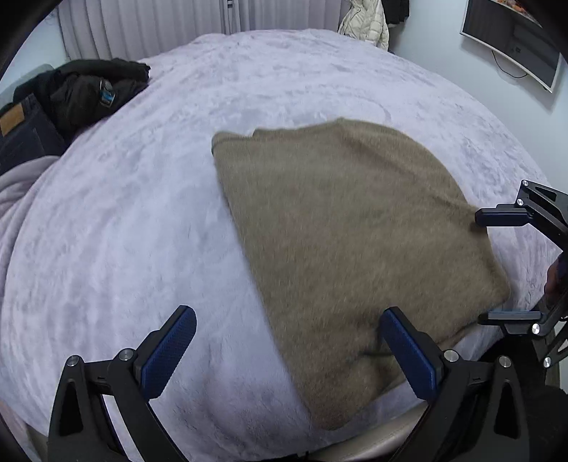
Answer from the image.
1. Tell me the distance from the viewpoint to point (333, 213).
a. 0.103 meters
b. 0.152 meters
b
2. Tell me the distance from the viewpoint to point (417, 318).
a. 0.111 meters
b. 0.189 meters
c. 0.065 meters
a
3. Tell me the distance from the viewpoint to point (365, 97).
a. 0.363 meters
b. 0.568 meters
a
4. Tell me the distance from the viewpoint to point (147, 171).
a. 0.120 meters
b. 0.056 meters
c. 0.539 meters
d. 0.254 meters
d
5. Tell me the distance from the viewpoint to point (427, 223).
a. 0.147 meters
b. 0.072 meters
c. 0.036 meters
a
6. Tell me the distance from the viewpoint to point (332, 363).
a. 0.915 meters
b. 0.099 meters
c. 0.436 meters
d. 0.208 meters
b
